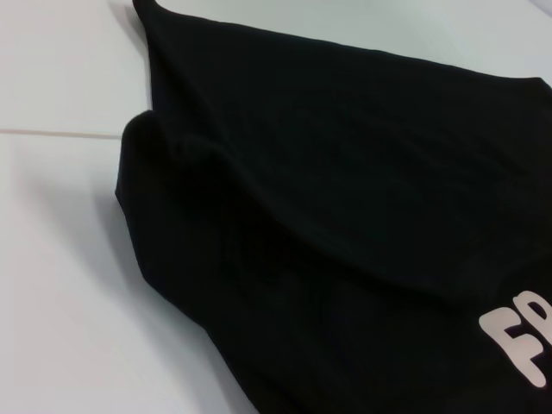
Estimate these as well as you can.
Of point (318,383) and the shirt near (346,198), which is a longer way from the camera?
Looks like the shirt near (346,198).
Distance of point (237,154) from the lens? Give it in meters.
That's 0.336 m.
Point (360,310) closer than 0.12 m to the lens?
no
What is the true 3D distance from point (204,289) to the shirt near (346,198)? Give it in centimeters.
approx 13.4 cm
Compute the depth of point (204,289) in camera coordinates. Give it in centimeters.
The camera is 24.9 cm from point (204,289).
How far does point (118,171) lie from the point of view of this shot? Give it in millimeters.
Point (118,171) sits about 281 mm away.
